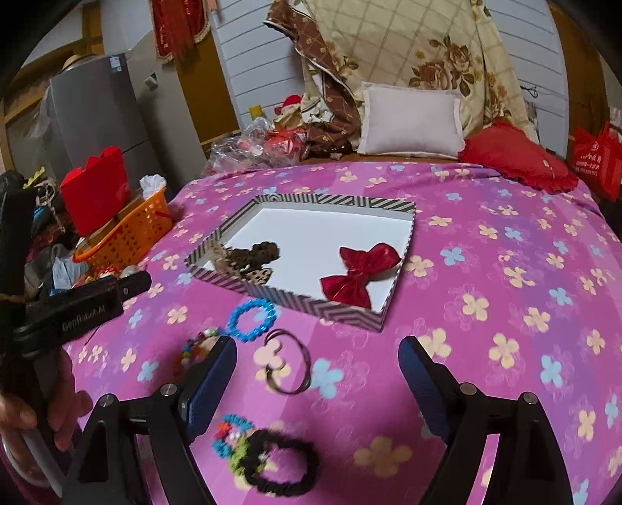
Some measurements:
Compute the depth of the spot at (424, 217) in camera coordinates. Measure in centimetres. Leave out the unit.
38.7
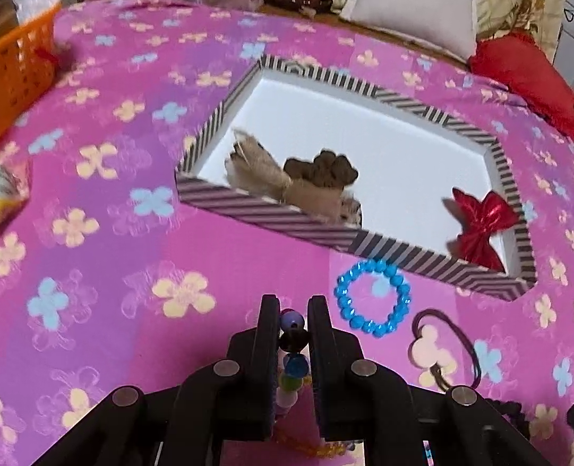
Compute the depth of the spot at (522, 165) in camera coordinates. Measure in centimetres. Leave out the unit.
41.1
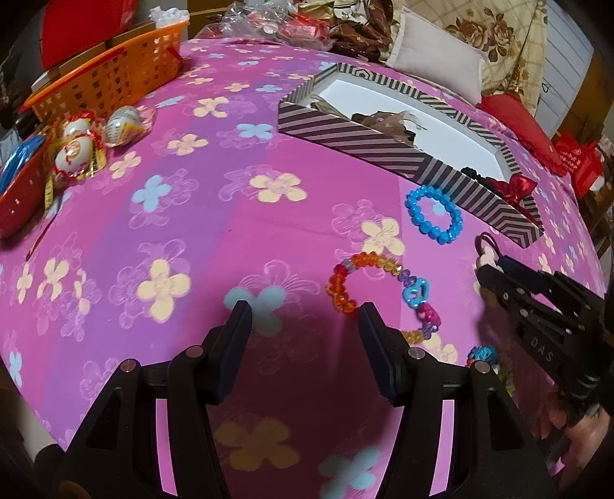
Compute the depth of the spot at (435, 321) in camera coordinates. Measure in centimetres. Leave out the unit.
13.5
